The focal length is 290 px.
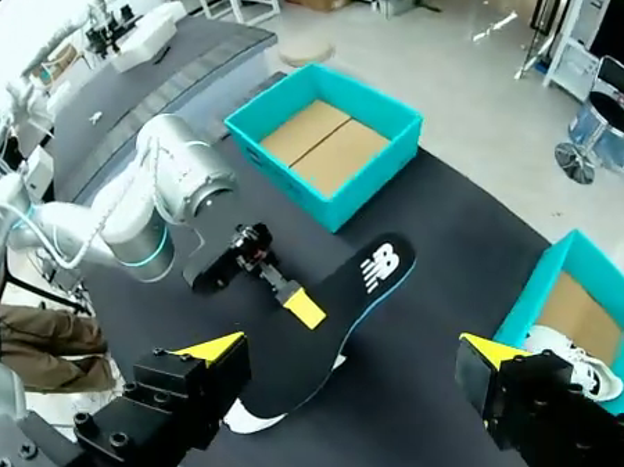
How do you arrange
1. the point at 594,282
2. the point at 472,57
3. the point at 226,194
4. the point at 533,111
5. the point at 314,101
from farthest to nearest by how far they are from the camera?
the point at 472,57 > the point at 533,111 > the point at 314,101 > the point at 594,282 > the point at 226,194

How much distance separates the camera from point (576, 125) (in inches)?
54.39

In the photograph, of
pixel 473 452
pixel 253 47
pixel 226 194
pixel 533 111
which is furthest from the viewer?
pixel 533 111

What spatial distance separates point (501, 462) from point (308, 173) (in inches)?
32.03

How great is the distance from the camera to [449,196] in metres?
0.627

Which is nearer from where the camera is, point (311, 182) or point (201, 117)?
point (311, 182)

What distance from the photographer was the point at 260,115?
72.5 cm

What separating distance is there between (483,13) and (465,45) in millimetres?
1145

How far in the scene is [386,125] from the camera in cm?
68.4

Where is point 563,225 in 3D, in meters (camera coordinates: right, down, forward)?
(1.498, -0.051, 1.271)

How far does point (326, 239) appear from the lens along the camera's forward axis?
0.638 metres

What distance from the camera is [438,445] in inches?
16.47

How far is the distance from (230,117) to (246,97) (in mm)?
299

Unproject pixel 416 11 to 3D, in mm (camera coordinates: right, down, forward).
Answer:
(1080, -2547, 2451)

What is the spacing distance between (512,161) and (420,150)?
130.6 centimetres

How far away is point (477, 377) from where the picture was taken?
0.080 m

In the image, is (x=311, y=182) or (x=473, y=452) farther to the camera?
(x=311, y=182)

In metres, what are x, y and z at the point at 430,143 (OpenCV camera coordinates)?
(0.728, -0.570, 1.654)

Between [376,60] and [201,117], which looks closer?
[201,117]

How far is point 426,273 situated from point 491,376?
0.527 meters

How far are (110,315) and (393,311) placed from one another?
2.467ft

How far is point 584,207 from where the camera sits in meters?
1.276

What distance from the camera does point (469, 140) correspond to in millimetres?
1616
